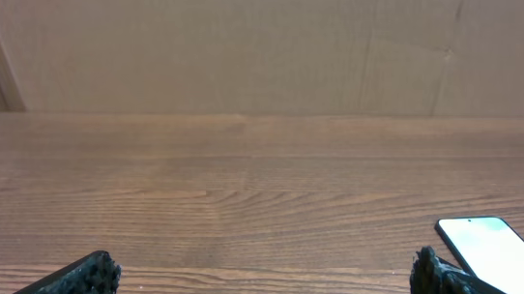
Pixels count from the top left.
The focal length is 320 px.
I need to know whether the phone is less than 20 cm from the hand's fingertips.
no

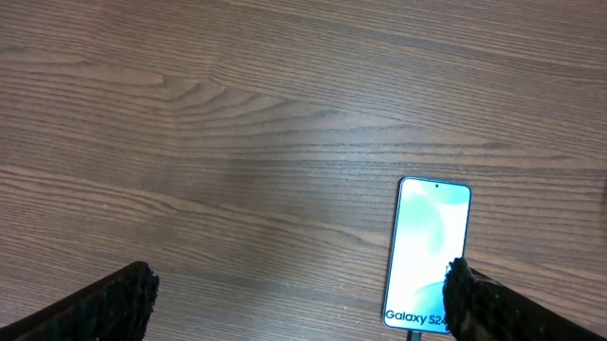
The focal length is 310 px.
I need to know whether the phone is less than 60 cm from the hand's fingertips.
yes

